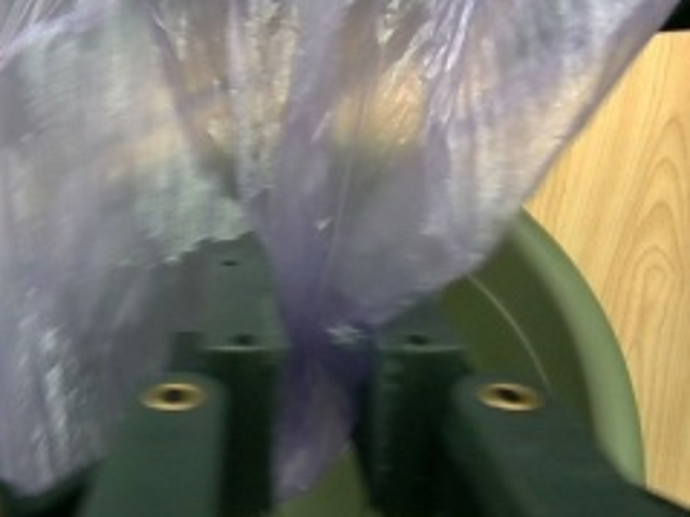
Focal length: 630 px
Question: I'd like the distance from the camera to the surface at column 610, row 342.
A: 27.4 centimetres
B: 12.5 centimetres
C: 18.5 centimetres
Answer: B

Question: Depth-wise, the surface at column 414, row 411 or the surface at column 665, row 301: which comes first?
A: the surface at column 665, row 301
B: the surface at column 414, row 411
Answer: B

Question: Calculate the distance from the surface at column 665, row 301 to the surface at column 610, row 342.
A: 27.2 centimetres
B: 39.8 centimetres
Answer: A

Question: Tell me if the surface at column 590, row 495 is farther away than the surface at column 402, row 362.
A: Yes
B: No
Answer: B

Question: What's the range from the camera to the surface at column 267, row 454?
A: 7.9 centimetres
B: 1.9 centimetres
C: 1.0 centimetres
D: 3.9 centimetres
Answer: A

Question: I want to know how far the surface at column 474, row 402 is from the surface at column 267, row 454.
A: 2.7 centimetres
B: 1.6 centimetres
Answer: A

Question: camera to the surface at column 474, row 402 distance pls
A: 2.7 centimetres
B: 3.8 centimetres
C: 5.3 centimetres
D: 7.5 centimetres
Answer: D

